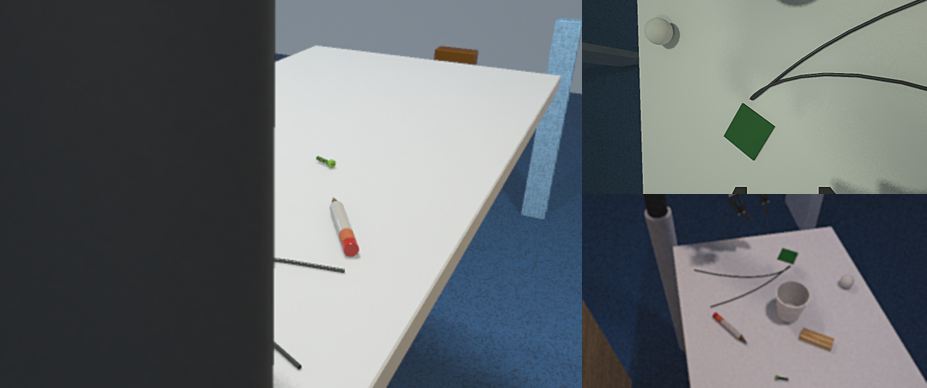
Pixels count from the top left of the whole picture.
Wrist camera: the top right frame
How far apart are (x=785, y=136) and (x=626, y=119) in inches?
66.06

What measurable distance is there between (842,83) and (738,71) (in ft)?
0.46

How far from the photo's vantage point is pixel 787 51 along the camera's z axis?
0.32m

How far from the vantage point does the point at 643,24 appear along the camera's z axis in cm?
43.5

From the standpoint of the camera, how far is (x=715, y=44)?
1.222 feet

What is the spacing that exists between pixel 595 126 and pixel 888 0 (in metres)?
2.08

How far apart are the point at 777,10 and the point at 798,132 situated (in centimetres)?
15.9

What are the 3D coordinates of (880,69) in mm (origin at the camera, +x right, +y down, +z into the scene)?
(138, -30, 276)

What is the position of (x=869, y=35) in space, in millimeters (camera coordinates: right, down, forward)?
(128, -69, 281)

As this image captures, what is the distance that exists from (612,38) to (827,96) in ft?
6.20

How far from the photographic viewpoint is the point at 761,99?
0.34 metres

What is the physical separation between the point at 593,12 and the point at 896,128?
2184 mm

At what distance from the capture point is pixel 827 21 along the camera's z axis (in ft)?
0.99

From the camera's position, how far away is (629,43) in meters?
1.75

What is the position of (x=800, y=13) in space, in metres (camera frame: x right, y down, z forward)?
(0.057, -0.104, 0.316)

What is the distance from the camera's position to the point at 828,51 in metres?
0.30

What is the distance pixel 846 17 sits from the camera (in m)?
0.29

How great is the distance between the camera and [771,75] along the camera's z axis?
0.33 meters
